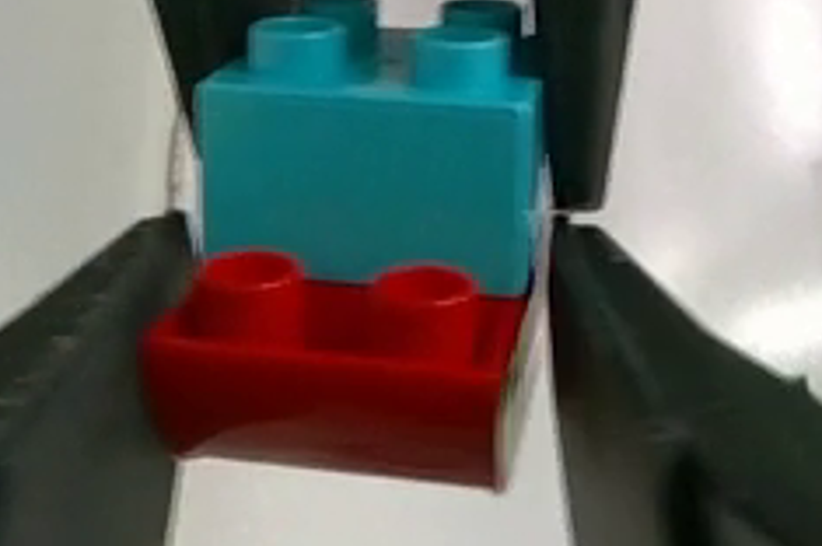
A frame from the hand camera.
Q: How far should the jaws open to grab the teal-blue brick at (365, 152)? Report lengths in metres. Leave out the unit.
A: 0.033
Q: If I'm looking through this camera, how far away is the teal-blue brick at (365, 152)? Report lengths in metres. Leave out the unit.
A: 0.129
